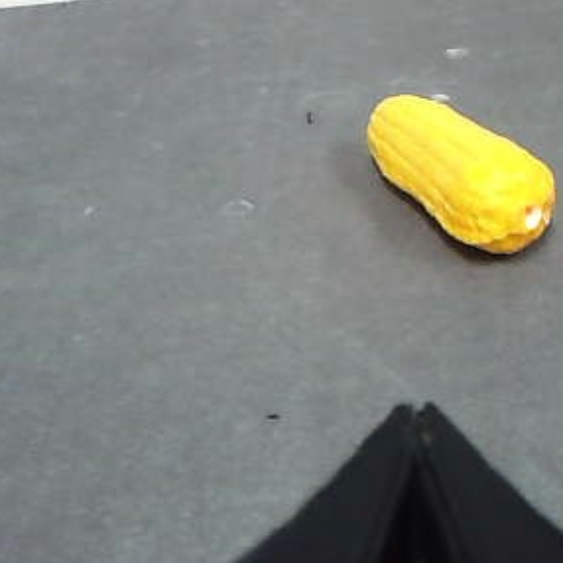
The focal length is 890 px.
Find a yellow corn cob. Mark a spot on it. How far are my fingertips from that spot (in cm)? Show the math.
Where the fingertips would meet: pixel (421, 468), depth: about 12.3 cm
Yellow corn cob: pixel (459, 170), depth: about 36.4 cm
Ahead = object depth - fingertip depth = 36.4 - 12.3 = 24.1 cm
Right of the fingertips: about 1.8 cm
Down from the fingertips: about -6.4 cm
Total distance = sqrt(ahead^2 + right^2 + down^2) = sqrt(24.1^2 + 1.8^2 + (-6.4)^2) = 25.0 cm
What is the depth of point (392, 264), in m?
0.373
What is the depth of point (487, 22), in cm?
61.0
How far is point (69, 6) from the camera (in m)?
0.719
